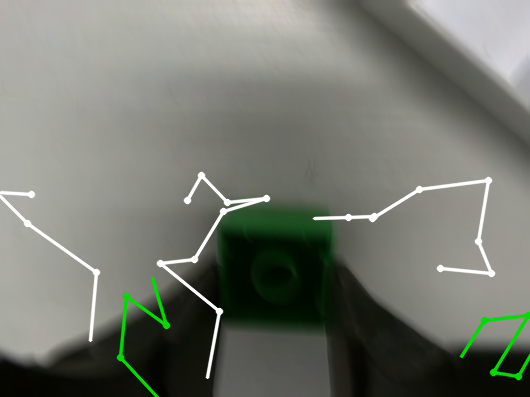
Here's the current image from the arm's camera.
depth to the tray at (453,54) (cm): 9.9
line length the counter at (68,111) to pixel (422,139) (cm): 10.7
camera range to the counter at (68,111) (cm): 14.1
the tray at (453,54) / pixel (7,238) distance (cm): 14.6
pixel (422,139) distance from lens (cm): 13.7
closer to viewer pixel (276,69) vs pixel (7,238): pixel (276,69)
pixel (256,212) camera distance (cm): 13.8
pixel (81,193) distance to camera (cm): 14.9
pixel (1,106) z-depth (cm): 14.1
